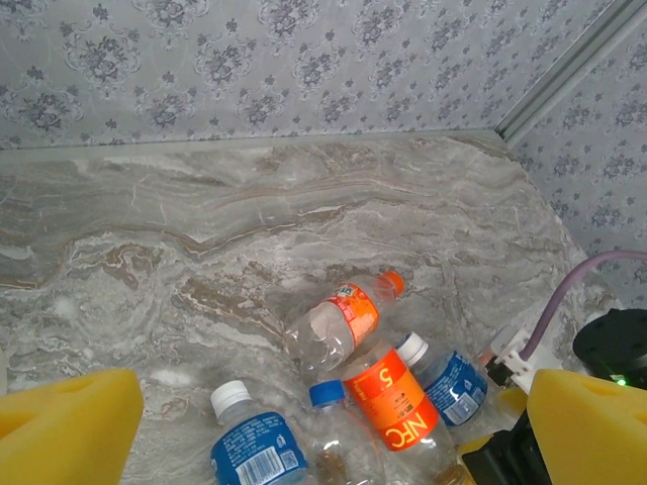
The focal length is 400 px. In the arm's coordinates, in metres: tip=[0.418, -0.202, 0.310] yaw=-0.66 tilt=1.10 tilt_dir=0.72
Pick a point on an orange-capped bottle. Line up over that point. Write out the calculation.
Orange-capped bottle: at (344, 315)
Spot straight below the gripper: (204, 483)
Offset right in the picture ≈ 0.098 m
Offset up in the picture ≈ 0.136 m
Picture right, in the arm's axes = (cos(yaw), sin(yaw)) = (cos(-0.66), sin(-0.66)) = (0.790, -0.613)
Picture up, in the arm's axes = (-sin(yaw), cos(yaw)) = (0.613, 0.790)
Move = offset right * picture right + offset up * picture up = 0.098 * (0.790, -0.613) + 0.136 * (0.613, 0.790) = (0.161, 0.047) m
New position = tip + move = (0.418, -0.202) + (0.161, 0.047) = (0.579, -0.155) m
Length of the move = sqrt(0.161^2 + 0.047^2) = 0.168 m
Lined up already (within 0.02 m)? 0.168 >= 0.02, so no
